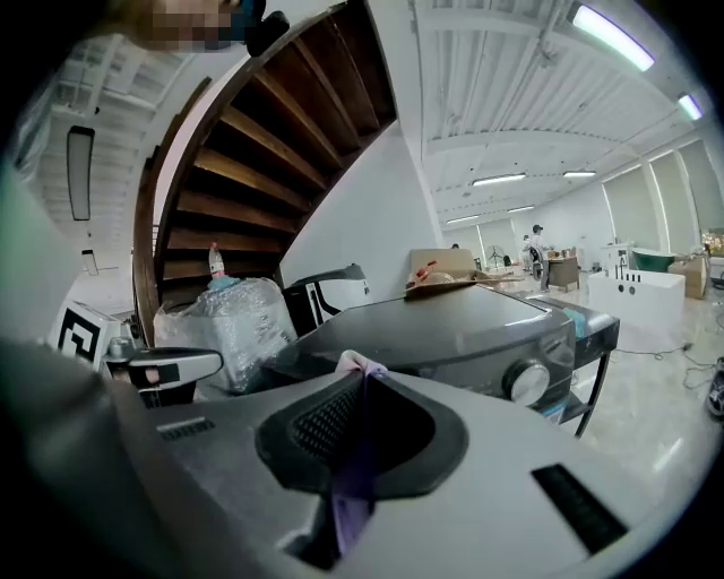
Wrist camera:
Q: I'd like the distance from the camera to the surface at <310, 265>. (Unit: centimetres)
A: It's 179.8 centimetres away.
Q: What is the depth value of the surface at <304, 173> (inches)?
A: 47.6 inches from the camera.
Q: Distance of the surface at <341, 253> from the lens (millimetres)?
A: It's roughly 1707 millimetres from the lens.
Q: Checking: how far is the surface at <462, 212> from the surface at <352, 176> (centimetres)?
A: They're about 352.5 centimetres apart.
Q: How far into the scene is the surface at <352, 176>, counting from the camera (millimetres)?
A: 1544 millimetres, roughly.
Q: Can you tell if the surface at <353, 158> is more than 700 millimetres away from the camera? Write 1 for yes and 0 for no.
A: 1
